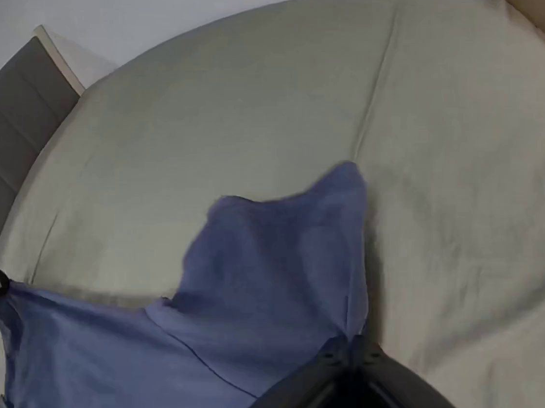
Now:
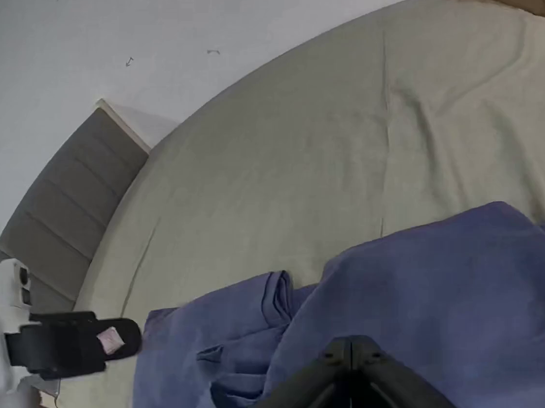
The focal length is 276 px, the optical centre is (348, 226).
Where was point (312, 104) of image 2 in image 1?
[223, 166]
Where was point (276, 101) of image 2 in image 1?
[191, 116]
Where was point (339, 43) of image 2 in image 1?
[320, 26]
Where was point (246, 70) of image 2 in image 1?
[205, 18]
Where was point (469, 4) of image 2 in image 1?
[525, 37]
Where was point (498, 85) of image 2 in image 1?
[533, 319]
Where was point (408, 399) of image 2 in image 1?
on the gripper
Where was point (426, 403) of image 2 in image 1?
on the gripper
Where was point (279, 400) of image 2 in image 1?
on the gripper
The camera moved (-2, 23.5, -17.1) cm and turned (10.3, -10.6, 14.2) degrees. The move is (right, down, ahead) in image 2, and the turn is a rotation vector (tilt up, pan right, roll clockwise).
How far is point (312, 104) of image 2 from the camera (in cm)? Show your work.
Same point in image 1: (223, 166)
Lens distortion: too large to triangulate
Depth ≈ 46.3 cm
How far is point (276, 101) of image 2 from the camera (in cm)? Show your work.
Same point in image 1: (191, 116)
Lens distortion: too large to triangulate
Depth ≈ 55.6 cm
